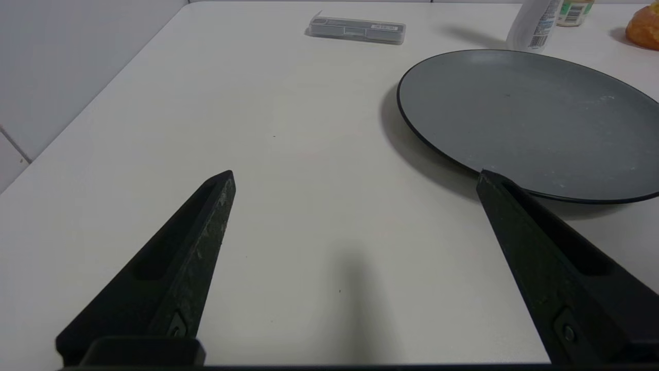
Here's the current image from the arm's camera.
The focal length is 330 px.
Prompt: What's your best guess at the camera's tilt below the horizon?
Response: 46 deg

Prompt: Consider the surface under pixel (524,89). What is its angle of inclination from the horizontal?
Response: 2 deg

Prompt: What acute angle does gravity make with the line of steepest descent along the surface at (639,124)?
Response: 69 deg

